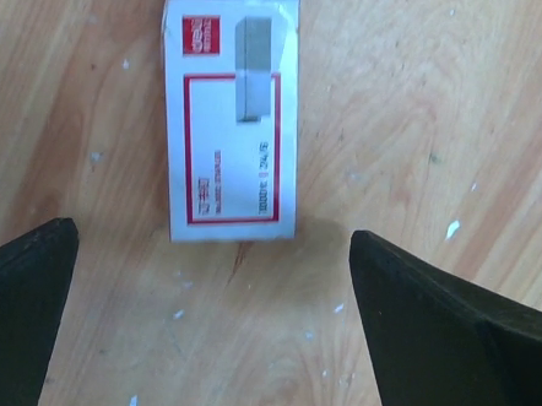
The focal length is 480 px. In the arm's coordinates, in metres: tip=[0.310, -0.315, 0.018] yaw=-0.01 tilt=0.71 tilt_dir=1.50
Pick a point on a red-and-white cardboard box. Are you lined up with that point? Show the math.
Red-and-white cardboard box: pixel (233, 0)
Where the gripper would land if it went straight down: (209, 235)
Error right in the picture ≈ 0.004 m
Error up in the picture ≈ 0.068 m
Picture right, in the arm's axes = (cos(yaw), sin(yaw)) = (cos(-0.01), sin(-0.01)) = (1.000, -0.010)
Picture up, in the arm's axes = (-sin(yaw), cos(yaw)) = (0.010, 1.000)
Move = error right × picture right + error up × picture up = 0.004 × (1.000, -0.010) + 0.068 × (0.010, 1.000) = (0.005, 0.068) m
Goal = tip + move = (0.310, -0.315) + (0.005, 0.068) = (0.315, -0.247) m
Distance to move = √(0.005² + 0.068²) = 0.068 m
Lined up (within 0.02 m)? 0.068 ≥ 0.02, so no
